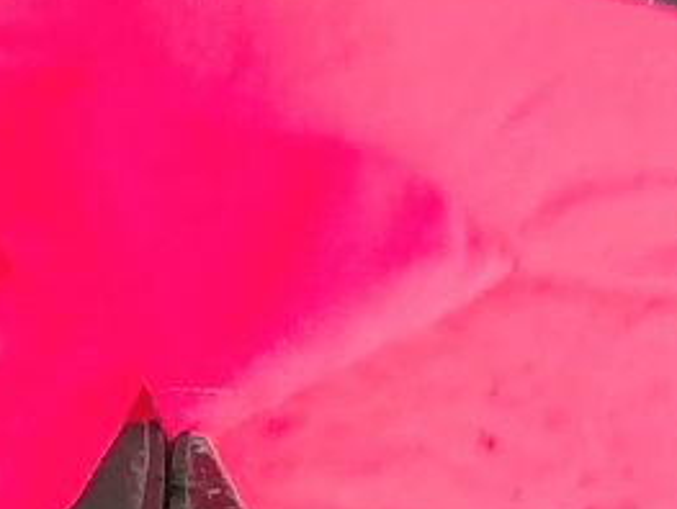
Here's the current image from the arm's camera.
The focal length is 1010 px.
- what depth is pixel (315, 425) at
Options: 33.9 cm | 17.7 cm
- 33.9 cm
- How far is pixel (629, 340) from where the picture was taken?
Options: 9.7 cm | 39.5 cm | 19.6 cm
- 39.5 cm
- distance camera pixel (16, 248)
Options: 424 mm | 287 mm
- 287 mm
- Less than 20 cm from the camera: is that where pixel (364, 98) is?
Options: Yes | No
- No
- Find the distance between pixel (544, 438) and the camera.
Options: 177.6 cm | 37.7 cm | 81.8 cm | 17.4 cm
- 37.7 cm
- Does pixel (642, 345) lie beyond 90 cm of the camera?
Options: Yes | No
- No
